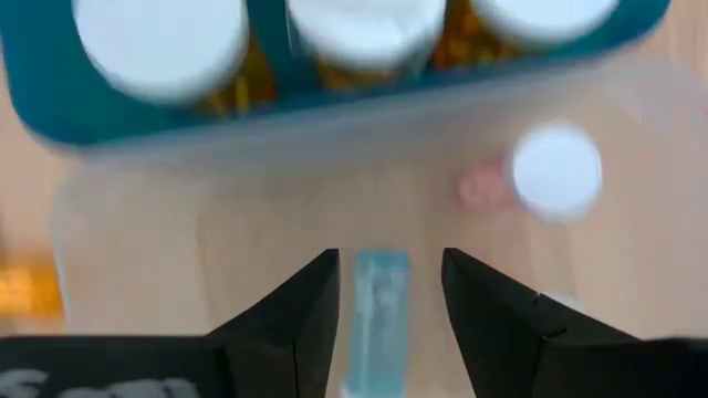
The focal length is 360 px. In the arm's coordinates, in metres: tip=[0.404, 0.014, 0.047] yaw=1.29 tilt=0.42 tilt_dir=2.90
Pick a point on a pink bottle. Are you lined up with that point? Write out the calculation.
Pink bottle: at (554, 171)
Spot straight below the gripper: (381, 247)
Error right in the image ≈ 0.048 m
Error up in the image ≈ 0.026 m
Image right, in the arm's axes = (cos(yaw), sin(yaw)) = (cos(1.29), sin(1.29)) = (0.277, 0.961)
Image up, in the arm's axes = (-sin(yaw), cos(yaw)) = (-0.961, 0.277)
Move = error right * image right + error up * image up = 0.048 * (0.277, 0.961) + 0.026 * (-0.961, 0.277) = (-0.012, 0.053) m
Target = tip + move = (0.404, 0.014) + (-0.012, 0.053) = (0.392, 0.067) m
Distance to move = sqrt((-0.012)^2 + 0.053^2) = 0.054 m
Lined up (within 0.02 m)? 0.054 >= 0.02, so no
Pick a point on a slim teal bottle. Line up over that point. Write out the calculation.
Slim teal bottle: at (381, 310)
Spot straight below the gripper: (381, 247)
Error right in the image ≈ 0.001 m
Error up in the image ≈ -0.029 m
Image right, in the arm's axes = (cos(yaw), sin(yaw)) = (cos(1.29), sin(1.29)) = (0.277, 0.961)
Image up, in the arm's axes = (-sin(yaw), cos(yaw)) = (-0.961, 0.277)
Move = error right * image right + error up * image up = 0.001 * (0.277, 0.961) + (-0.029) * (-0.961, 0.277) = (0.028, -0.007) m
Target = tip + move = (0.404, 0.014) + (0.028, -0.007) = (0.432, 0.007) m
Distance to move = sqrt(0.028^2 + (-0.007)^2) = 0.029 m
Lined up already (within 0.02 m)? 0.029 >= 0.02, so no
